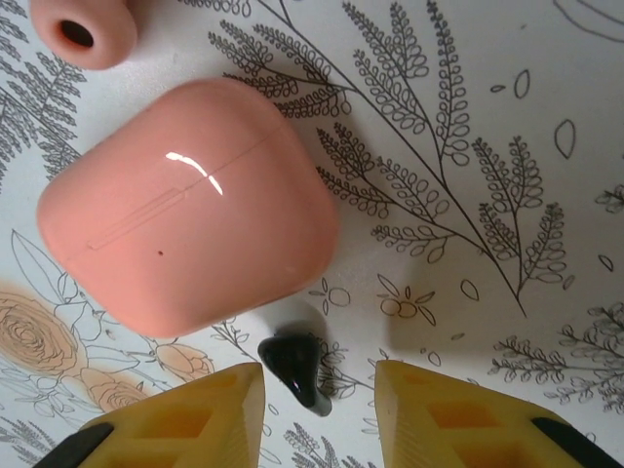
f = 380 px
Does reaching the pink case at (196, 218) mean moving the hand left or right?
Left
